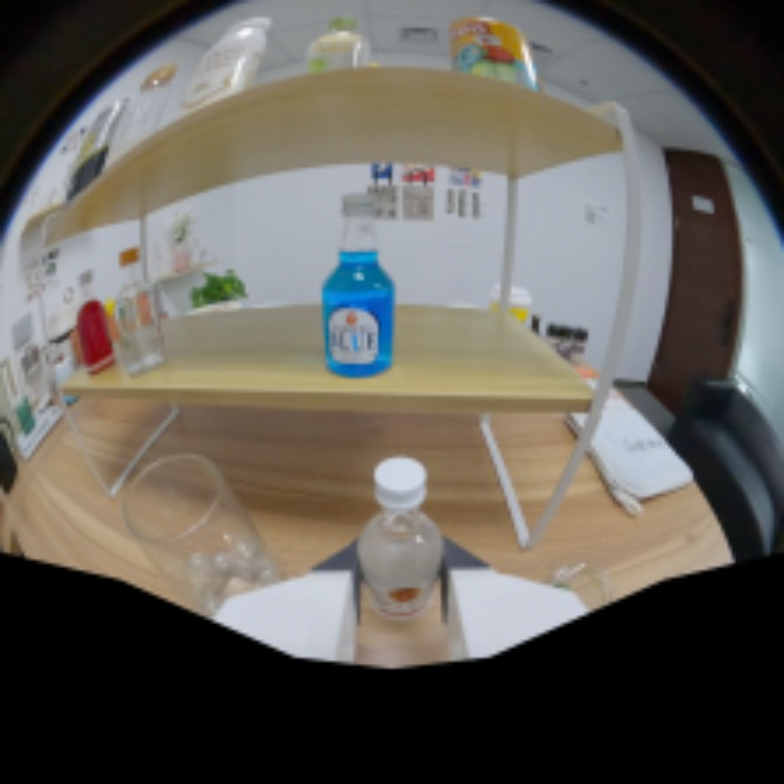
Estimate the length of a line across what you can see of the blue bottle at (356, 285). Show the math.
Real span ~ 3.6 cm
Opposite edges: (323, 285), (393, 285)
Span in the image = 393 - 323 = 70 px
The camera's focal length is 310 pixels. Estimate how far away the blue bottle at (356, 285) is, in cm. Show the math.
Distance = focal length * real span / span in the image = 310 * 3.6 / 70 = 15.9 cm
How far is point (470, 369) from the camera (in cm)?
18.2
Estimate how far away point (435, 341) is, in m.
0.225
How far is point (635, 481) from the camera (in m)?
0.262
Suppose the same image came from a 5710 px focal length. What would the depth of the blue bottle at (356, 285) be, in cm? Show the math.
Distance = focal length * real span / span in the image = 5710 * 3.6 / 70 = 293.7 cm
